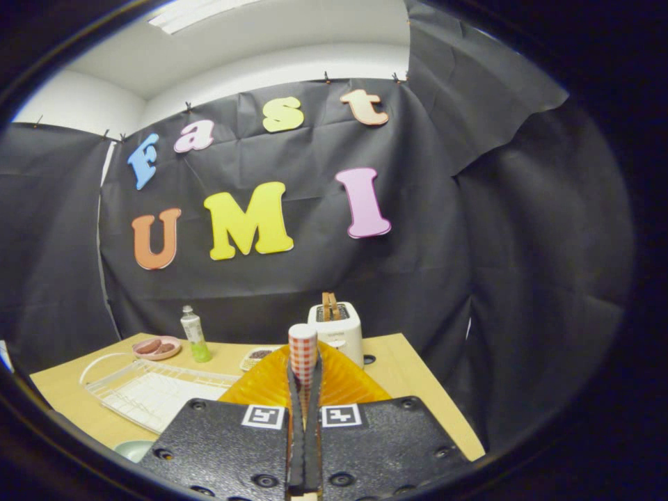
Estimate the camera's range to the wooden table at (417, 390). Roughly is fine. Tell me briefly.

The range from the camera to the wooden table at (417, 390) is 0.35 m.

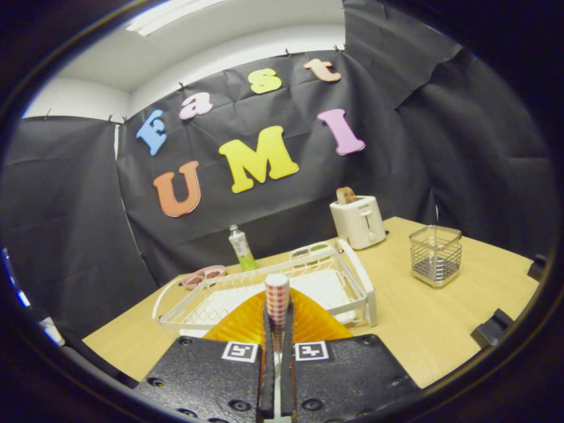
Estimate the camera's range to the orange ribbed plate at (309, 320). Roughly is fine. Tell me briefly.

The range from the camera to the orange ribbed plate at (309, 320) is 0.09 m.

